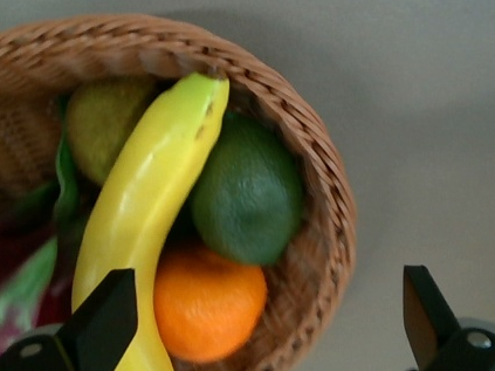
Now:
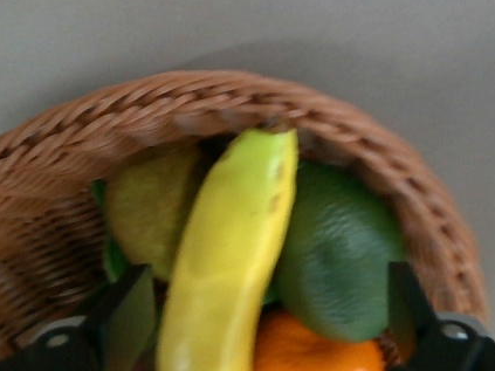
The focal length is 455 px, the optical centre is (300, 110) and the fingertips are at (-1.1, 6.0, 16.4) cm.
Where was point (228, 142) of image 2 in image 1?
[177, 80]
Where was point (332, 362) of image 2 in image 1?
[224, 278]
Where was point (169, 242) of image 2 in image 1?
[112, 153]
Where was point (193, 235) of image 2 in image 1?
[132, 144]
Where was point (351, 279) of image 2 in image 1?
[251, 210]
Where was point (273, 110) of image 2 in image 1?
[218, 62]
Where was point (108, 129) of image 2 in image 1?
[82, 48]
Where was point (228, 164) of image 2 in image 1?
[171, 93]
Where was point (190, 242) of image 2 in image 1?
[128, 150]
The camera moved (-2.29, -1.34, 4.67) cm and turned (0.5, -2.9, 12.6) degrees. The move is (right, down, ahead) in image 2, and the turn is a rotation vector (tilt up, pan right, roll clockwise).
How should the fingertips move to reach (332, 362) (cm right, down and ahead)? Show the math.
In image 1: (224, 278)
Lens distortion: small
Without the rotation = (224, 278) rotated by (-0.5, 2.9, -12.6) degrees = (286, 292)
Shift in y = 292 − 362 = -70 px
Pixels from centre = 292 − 110 = 182 px
Depth = (focal length × move down − pixels from centre × move ahead) / shift = (455 × (-1.34) − 182 × 4.67) / (-70) = (-609.7 − 849.94) / (-70) = -1459.64 / (-70) = 20.9 cm
Right of the camera = (x − centre x) × depth / focal length = (332 − 300) × 20.9 / 455 = 1.5 cm
Down from the camera = (y − centre y) × depth / focal length = (362 − 110) × 20.9 / 455 = 11.6 cm
Offset = (right, down, depth) − fingertips = (1.5, 11.6, 20.9) − (-1.1, 6.0, 16.4) = (2.6, 5.6, 4.5) cm
Between the fingers? no
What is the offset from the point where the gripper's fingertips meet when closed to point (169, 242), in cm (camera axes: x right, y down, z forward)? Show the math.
In image 1: (112, 153)
Lens distortion: small
Without the rotation = (112, 153) rotated by (-0.5, 2.9, -12.6) degrees = (152, 193)
Shift in y = 193 − 242 = -49 px
Pixels from centre = 193 − 110 = 83 px
Depth = (focal length × move down − pixels from centre × move ahead) / shift = (455 × (-1.34) − 83 × 4.67) / (-49) = (-609.7 − 387.61) / (-49) = -997.31 / (-49) = 20.4 cm
Right of the camera = (x − centre x) × depth / focal length = (169 − 300) × 20.4 / 455 = -5.9 cm
Down from the camera = (y − centre y) × depth / focal length = (242 − 110) × 20.4 / 455 = 5.9 cm
Offset = (right, down, depth) − fingertips = (-5.9, 5.9, 20.4) − (-1.1, 6.0, 16.4) = (-4.8, -0.1, 4.0) cm
Between the fingers? no
